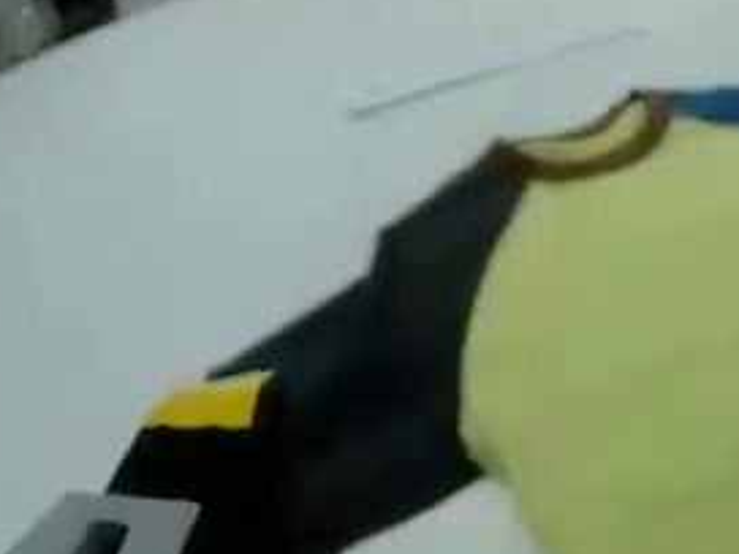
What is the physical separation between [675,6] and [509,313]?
421 mm

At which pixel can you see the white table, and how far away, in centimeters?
(104,183), 49.3 centimeters

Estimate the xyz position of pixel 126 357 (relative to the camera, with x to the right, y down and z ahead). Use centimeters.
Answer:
(-15.4, 5.5, 33.4)

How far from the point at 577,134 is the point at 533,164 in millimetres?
49

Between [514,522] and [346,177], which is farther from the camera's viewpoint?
[346,177]

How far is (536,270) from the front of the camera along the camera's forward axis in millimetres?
289

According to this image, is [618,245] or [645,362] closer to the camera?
[645,362]

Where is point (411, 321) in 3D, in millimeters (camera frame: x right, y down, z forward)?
(20, 22, 290)

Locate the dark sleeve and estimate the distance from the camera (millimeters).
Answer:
(362,373), 275 millimeters

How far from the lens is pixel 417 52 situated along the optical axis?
51.4 cm

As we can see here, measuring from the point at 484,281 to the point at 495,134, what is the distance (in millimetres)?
144

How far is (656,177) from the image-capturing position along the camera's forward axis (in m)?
0.307

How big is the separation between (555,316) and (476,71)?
0.275m

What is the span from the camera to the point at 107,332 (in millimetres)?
354

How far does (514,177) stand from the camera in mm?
343

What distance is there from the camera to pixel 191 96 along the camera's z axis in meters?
0.575

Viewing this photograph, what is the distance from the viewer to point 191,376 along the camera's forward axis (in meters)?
0.311

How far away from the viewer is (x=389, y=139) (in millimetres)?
421
